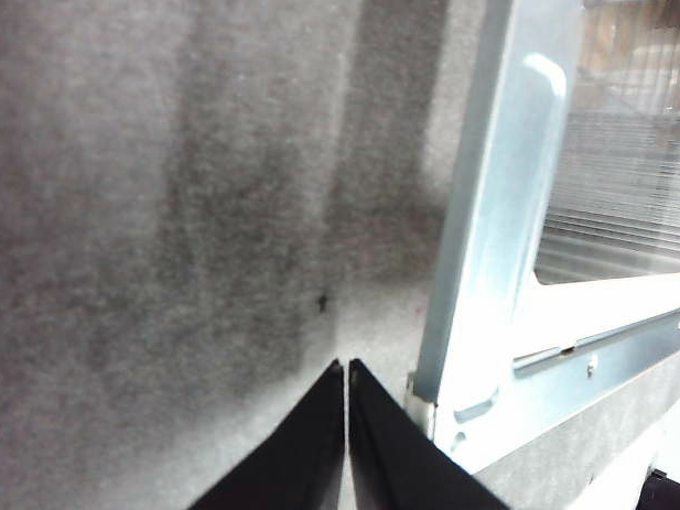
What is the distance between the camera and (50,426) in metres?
0.09

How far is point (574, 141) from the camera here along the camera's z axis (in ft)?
0.71

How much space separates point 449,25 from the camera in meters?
0.14

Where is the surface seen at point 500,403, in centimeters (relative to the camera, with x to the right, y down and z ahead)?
(3.8, 3.5, 11.7)

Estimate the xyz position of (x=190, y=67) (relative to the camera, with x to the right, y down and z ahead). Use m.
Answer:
(-0.028, -0.035, 0.095)

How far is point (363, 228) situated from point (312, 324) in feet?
0.10

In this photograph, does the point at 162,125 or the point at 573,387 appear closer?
the point at 162,125

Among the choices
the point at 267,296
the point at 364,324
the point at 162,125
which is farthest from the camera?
the point at 364,324

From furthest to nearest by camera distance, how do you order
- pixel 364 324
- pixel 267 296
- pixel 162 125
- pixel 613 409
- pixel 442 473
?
pixel 613 409, pixel 364 324, pixel 267 296, pixel 162 125, pixel 442 473

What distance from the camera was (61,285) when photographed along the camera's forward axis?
0.09 m

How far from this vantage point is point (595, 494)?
376 millimetres

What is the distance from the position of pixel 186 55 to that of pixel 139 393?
2.65 inches

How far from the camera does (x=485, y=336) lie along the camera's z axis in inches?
4.17

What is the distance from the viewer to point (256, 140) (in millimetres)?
108

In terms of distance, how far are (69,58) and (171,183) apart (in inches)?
1.03

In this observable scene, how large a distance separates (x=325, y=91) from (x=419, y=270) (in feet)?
0.21

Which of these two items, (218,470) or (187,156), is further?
(218,470)

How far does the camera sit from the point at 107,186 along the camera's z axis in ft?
0.29

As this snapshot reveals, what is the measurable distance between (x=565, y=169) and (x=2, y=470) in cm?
21.5

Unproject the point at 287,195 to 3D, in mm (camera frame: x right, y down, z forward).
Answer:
(-12, -14, 117)

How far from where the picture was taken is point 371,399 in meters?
0.10

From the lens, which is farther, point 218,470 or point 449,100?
point 449,100

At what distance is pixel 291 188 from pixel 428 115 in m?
0.05
